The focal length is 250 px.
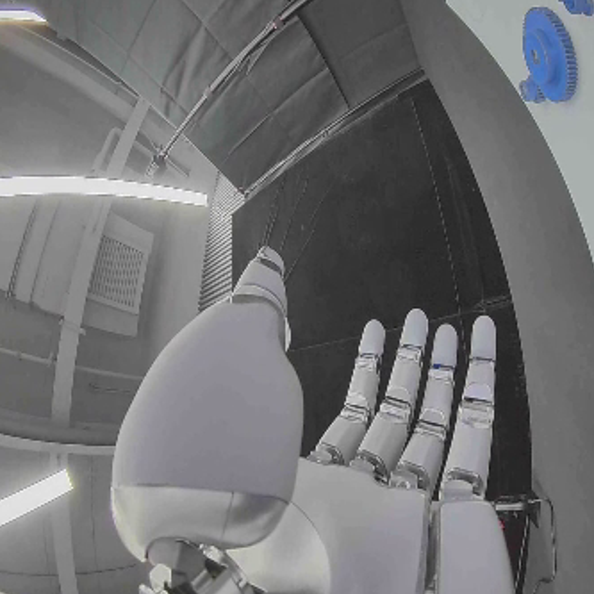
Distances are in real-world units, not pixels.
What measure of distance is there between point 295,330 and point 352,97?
970mm

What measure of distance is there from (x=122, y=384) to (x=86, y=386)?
316 millimetres

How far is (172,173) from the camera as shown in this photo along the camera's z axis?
103.07 inches

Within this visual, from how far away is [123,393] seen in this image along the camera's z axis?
5.629 ft

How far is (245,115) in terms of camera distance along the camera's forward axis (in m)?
1.214

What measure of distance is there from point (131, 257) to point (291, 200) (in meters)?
1.822

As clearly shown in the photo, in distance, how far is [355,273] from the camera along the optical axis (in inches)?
35.62

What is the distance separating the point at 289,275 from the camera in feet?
3.538

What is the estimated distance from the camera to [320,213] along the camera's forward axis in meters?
1.056

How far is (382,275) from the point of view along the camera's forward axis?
2.759 ft

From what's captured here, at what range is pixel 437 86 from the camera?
49.2cm

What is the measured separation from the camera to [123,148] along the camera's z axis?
2.107m

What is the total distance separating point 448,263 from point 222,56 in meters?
1.231

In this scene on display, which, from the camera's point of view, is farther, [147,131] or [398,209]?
[147,131]

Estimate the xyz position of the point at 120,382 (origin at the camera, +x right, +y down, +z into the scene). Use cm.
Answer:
(-151.7, 55.8, 172.2)

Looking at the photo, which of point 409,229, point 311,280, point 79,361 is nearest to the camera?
point 409,229

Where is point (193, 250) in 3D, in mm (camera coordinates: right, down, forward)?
(-1148, -426, 2584)

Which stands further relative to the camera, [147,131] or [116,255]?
[147,131]

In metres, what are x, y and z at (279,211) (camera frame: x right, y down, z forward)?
(-0.090, -0.347, 1.214)

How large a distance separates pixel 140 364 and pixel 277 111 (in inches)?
76.46

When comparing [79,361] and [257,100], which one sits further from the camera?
[79,361]

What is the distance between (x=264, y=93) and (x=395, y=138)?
0.685 m

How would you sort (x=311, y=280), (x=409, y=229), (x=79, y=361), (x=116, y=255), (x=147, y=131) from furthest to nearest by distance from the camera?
1. (x=147, y=131)
2. (x=116, y=255)
3. (x=79, y=361)
4. (x=311, y=280)
5. (x=409, y=229)
